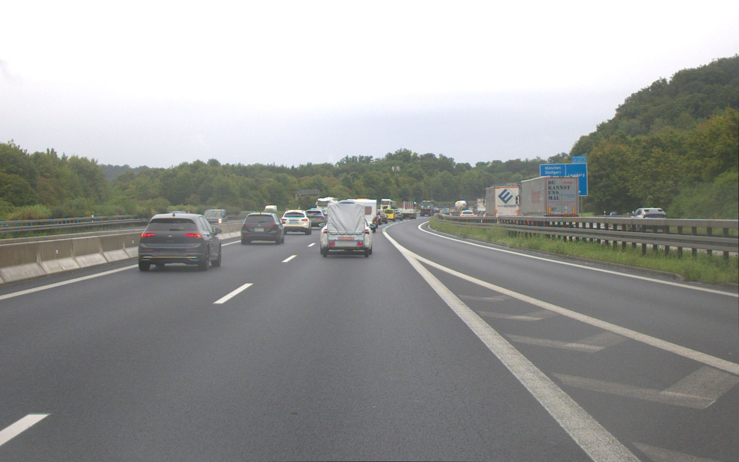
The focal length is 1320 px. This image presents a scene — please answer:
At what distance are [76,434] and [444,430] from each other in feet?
8.40

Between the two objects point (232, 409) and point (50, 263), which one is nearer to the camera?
point (232, 409)

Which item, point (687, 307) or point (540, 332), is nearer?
point (540, 332)

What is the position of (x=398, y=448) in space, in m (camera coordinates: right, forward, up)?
(0.21, 8.55, -1.43)

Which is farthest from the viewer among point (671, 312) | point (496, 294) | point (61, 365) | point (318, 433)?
point (496, 294)

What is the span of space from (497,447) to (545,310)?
38.7 feet

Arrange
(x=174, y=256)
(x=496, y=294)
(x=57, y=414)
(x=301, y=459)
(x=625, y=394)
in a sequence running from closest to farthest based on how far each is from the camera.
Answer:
(x=301, y=459), (x=57, y=414), (x=625, y=394), (x=496, y=294), (x=174, y=256)

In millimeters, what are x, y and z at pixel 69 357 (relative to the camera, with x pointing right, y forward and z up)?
(-3116, 13819, -1360)

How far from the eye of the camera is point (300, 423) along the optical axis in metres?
9.50

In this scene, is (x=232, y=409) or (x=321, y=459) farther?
(x=232, y=409)

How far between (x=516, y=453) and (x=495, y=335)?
7711 mm

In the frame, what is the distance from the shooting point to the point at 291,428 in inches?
367

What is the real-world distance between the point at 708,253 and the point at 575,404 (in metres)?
25.0

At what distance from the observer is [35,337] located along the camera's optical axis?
15.8m

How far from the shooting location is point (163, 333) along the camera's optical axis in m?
16.3

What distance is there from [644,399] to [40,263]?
20.6 metres

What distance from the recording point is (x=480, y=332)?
16.5 metres

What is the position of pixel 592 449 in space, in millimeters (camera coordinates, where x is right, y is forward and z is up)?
(1464, 8552, -1438)

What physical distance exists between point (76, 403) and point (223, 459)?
2587 mm

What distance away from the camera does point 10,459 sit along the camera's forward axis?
813cm

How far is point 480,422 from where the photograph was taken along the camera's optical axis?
31.6ft

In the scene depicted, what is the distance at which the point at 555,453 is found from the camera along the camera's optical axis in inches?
330

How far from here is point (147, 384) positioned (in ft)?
38.1
